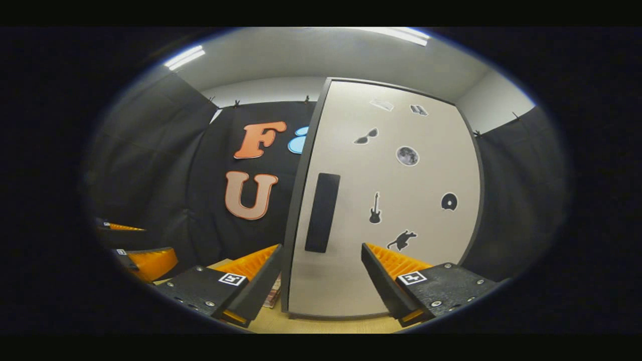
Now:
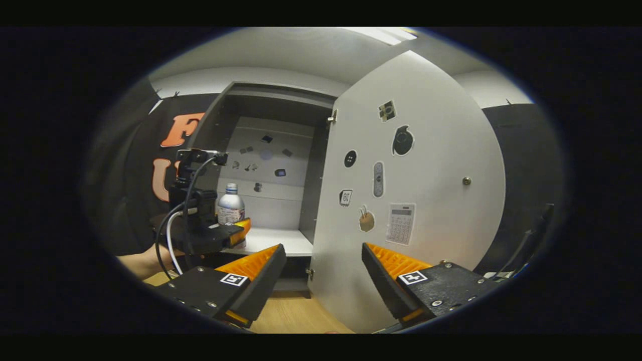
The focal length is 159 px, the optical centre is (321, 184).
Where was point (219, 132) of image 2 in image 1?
hidden
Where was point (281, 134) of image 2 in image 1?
hidden
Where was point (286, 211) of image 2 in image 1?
hidden
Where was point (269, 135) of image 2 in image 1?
hidden
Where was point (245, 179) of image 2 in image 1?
hidden
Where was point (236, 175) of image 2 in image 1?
hidden
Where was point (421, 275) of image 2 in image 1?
on the gripper
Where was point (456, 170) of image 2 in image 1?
moved
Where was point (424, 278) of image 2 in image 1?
on the gripper
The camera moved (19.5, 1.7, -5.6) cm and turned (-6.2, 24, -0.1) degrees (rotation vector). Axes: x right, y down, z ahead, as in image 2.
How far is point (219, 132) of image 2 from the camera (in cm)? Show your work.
Same point in image 1: hidden, so can't triangulate
Depth ≈ 47.6 cm
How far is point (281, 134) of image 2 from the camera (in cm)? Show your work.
Same point in image 1: hidden, so can't triangulate
Depth ≈ 73.4 cm
